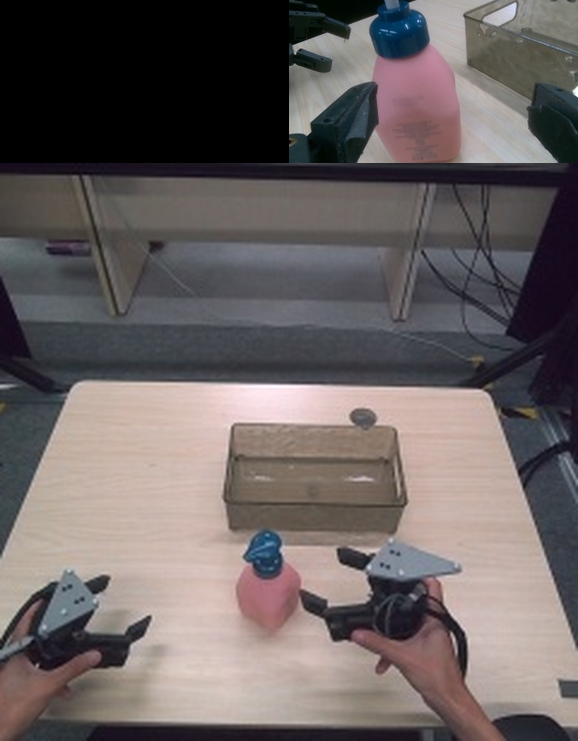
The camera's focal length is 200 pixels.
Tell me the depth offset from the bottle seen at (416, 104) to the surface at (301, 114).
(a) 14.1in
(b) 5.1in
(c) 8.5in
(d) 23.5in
b
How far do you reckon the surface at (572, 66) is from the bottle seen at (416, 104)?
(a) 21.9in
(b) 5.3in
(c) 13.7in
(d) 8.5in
b
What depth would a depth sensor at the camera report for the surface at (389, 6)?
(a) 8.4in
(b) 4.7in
b
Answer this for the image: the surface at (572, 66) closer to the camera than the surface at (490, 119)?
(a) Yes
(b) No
a
